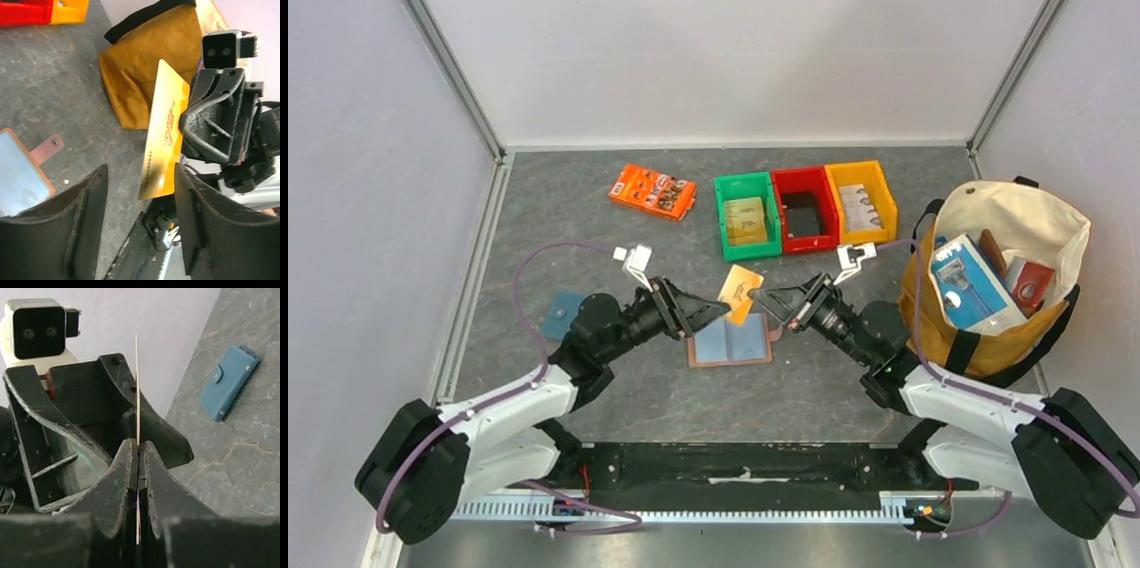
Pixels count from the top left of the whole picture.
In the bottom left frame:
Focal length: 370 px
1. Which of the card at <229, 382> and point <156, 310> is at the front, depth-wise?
card at <229, 382>
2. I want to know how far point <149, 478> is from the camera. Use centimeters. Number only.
10.4
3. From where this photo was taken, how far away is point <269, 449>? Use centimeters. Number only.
42.1
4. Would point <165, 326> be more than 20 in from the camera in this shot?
Yes
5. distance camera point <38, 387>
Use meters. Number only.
0.247
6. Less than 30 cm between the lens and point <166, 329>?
No
